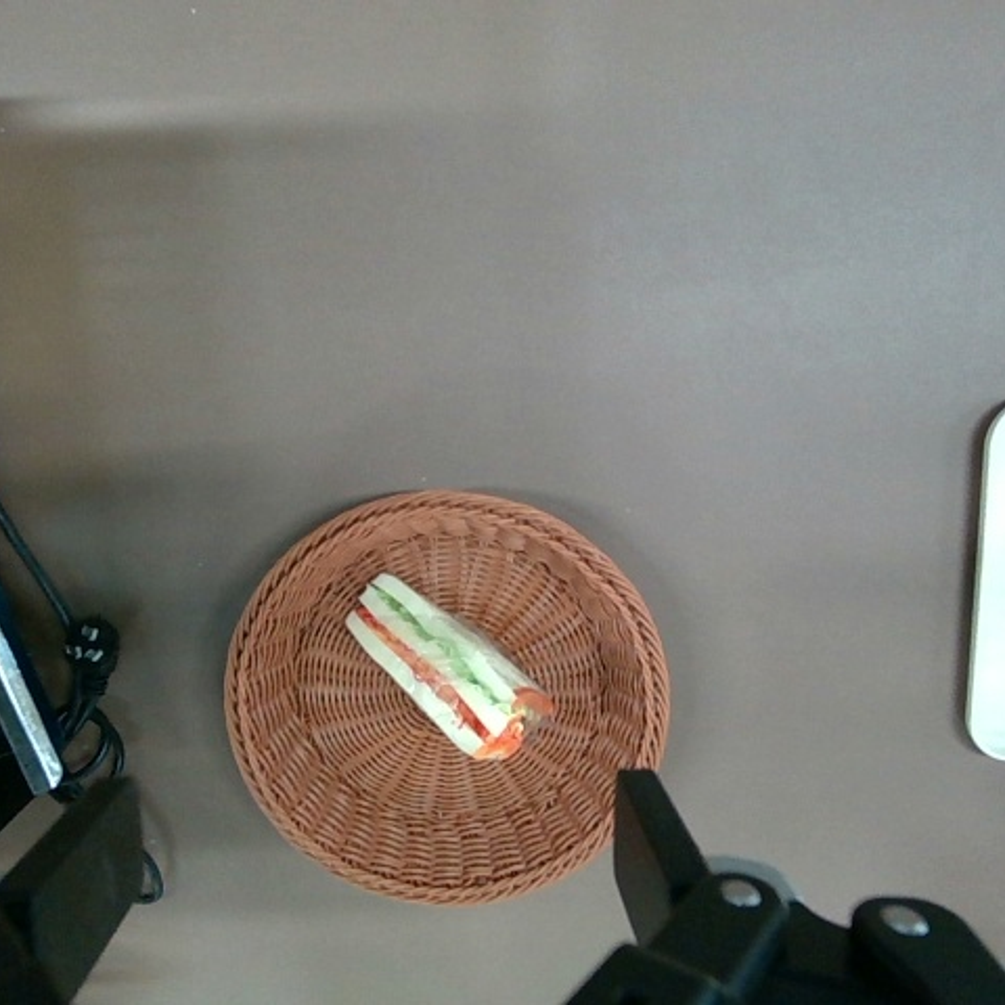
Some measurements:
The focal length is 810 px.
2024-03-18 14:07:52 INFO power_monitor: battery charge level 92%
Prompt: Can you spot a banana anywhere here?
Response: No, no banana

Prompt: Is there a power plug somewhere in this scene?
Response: Yes, there is a black plug on a cable at the left.

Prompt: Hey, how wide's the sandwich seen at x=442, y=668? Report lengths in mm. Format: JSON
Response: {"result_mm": 55}

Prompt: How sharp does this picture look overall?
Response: Slightly soft and grainy

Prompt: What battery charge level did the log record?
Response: The log recorded a battery charge level of 92%.

